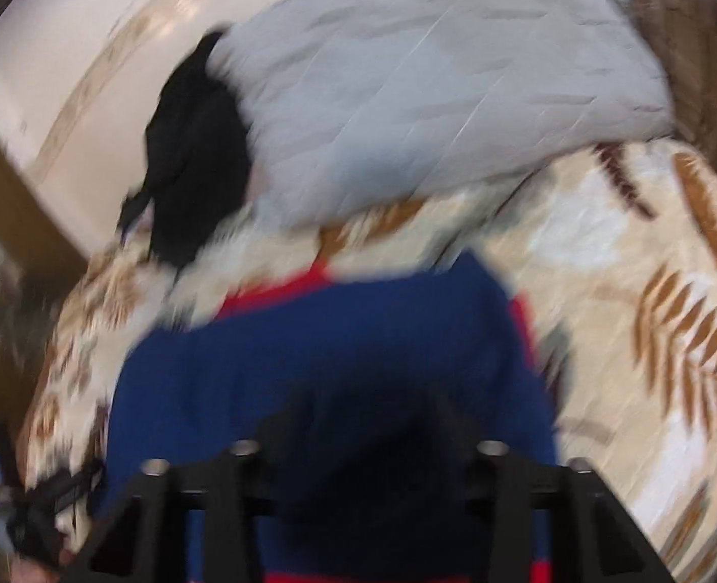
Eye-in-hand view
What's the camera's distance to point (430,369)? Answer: 17.5 cm
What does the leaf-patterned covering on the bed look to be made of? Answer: Fabric
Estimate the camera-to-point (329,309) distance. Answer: 24.0 cm
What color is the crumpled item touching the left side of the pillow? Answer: Black
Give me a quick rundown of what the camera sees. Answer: A blurry view of a bed with a leaf-patterned sheet and a pale grey quilted pillow at the top. A dark blue cloth item with red showing around its edges lies in front of the black gripper. A crumpled black item sits beside the pillow on the left.
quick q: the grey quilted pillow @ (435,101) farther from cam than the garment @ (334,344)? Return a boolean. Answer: true
